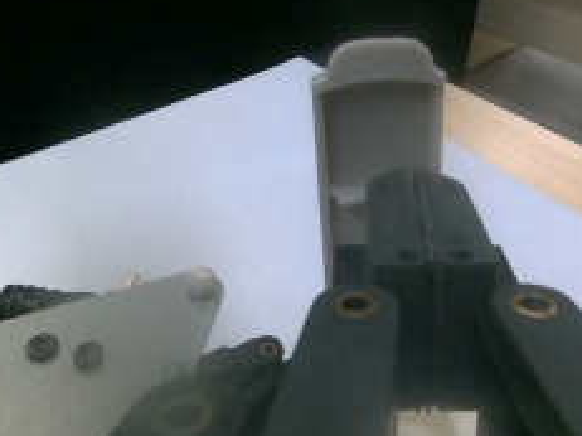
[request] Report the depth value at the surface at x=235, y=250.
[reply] 33.2 centimetres
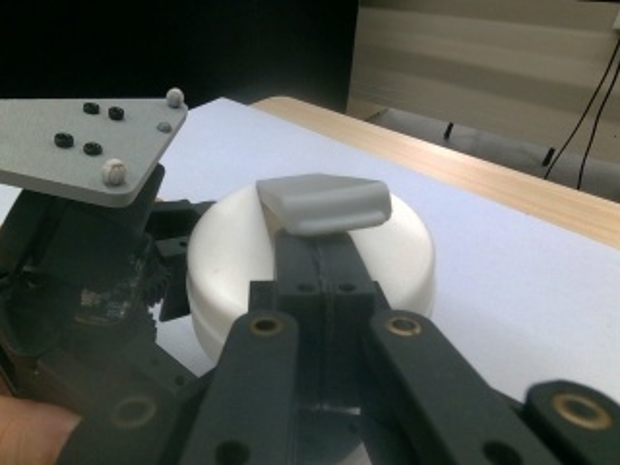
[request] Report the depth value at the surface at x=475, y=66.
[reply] 134.9 centimetres
